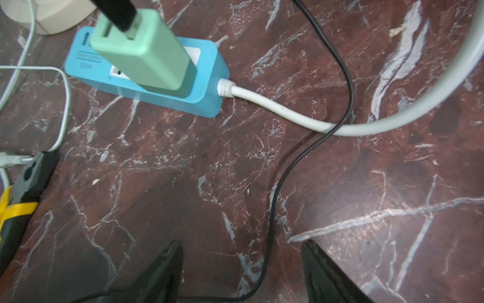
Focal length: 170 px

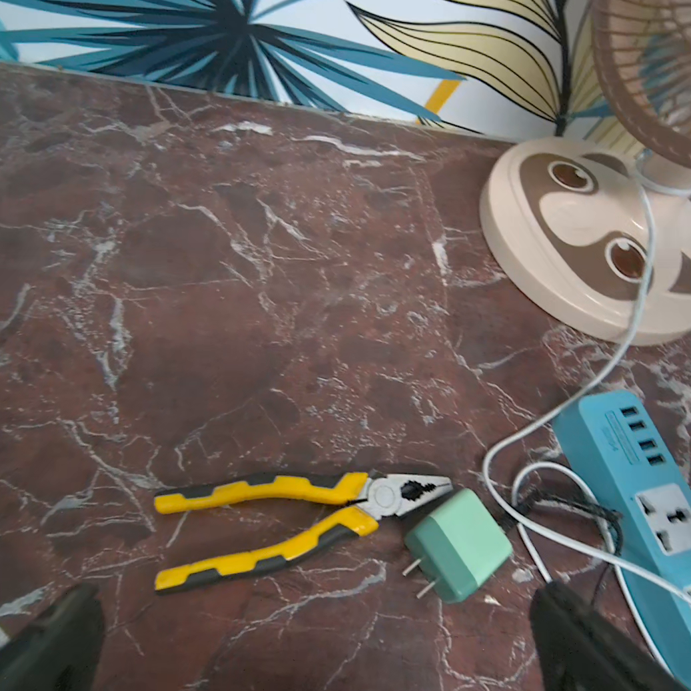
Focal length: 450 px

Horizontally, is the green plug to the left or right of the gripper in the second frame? right
